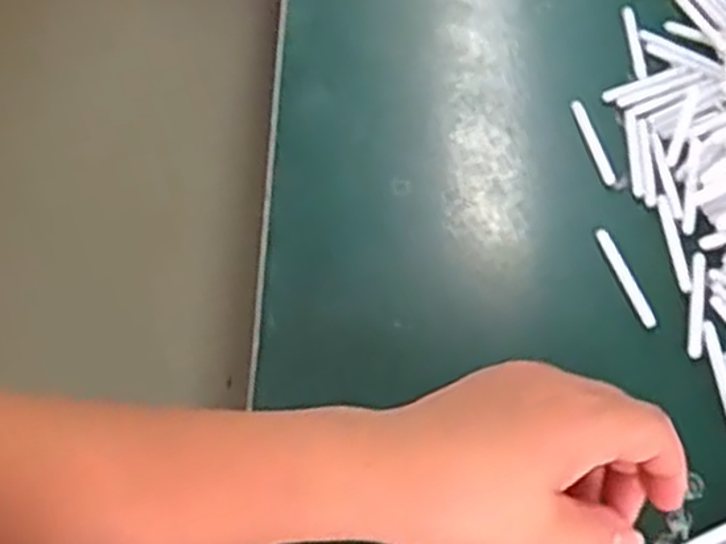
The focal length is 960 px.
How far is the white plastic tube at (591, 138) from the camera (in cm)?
56.0
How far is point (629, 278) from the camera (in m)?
0.504
